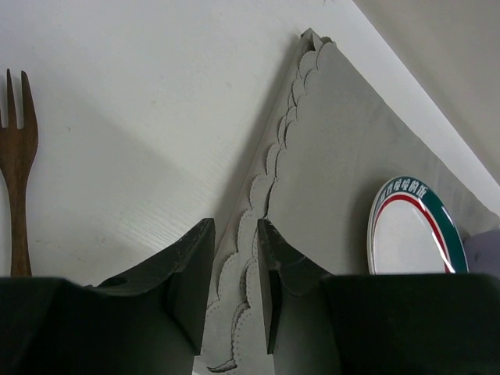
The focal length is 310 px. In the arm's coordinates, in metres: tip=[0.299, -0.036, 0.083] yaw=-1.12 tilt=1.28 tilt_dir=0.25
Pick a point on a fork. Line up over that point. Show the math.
Fork: pixel (18, 142)
Where the gripper would land: (182, 246)
Gap right in the image ≈ -0.102 m
Gap up in the image ≈ 0.049 m
Image right, in the arm's axes = (cos(yaw), sin(yaw)) = (cos(-1.12), sin(-1.12)) = (0.436, -0.900)
Image up, in the arm's axes = (-sin(yaw), cos(yaw)) = (0.900, 0.436)
Move = gap right · image right + gap up · image up = -0.102 · (0.436, -0.900) + 0.049 · (0.900, 0.436) = (0.000, 0.113) m
Goal = tip + move = (0.299, -0.036) + (0.000, 0.113) = (0.299, 0.077) m
Distance to move = √(0.000² + 0.113²) = 0.113 m
Lined up already (within 0.02 m)? 0.113 ≥ 0.02, so no
